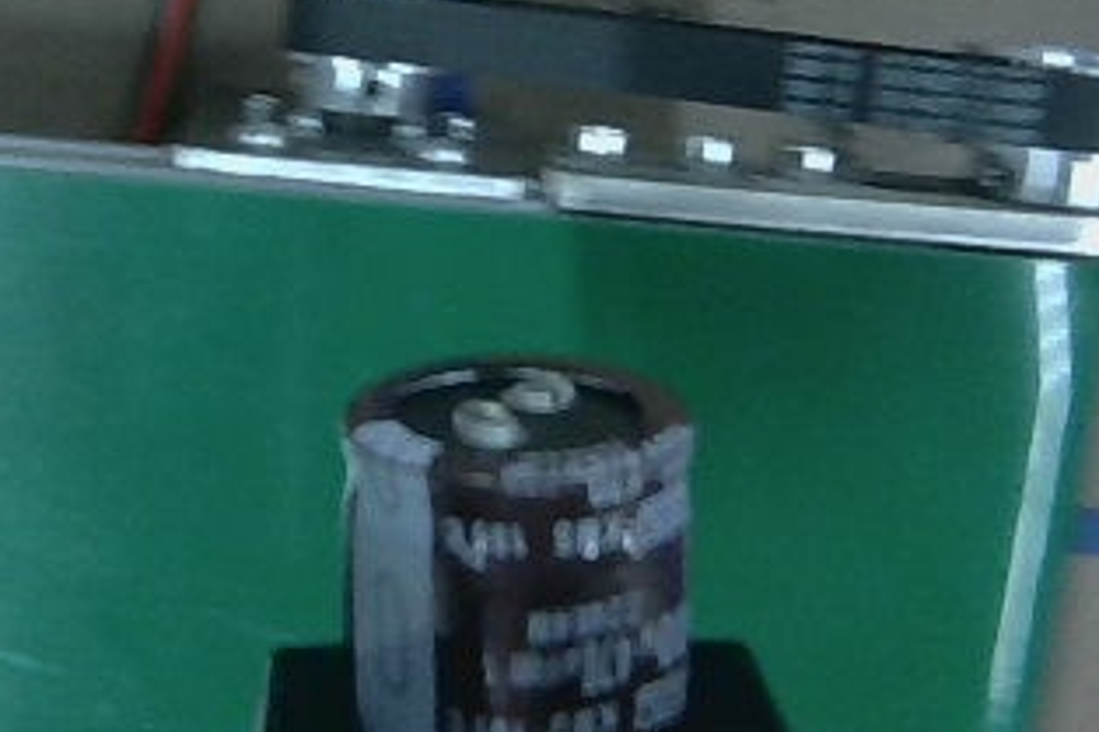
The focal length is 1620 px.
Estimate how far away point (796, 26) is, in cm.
28.2
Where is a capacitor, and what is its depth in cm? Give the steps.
Pixel: (512, 485)
Edges: (355, 670), (687, 670)
Size in the image = 687 - 355 = 332 px
Actual size ~ 2.8 cm
Depth = focal length * actual size / size in the image = 1620 * 2.8 / 332 = 13.7 cm
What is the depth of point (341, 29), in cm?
23.4
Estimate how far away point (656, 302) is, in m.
0.217
